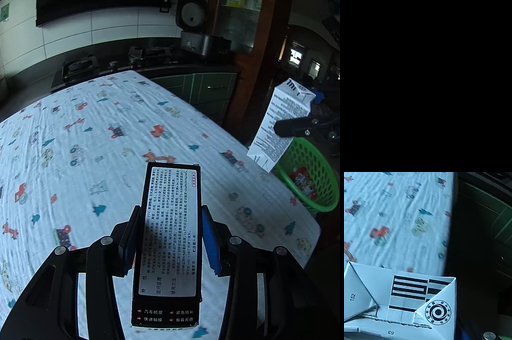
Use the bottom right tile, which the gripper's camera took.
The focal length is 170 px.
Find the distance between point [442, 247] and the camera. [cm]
Roughly 32.9 centimeters.
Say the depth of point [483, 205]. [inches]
The depth is 27.8 inches.
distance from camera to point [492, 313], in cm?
Close to 120.1 centimeters.
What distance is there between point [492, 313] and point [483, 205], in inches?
I'd say 33.3 inches.
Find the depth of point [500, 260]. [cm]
Somewhere near 95.3 centimeters.
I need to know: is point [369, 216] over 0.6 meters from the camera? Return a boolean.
false
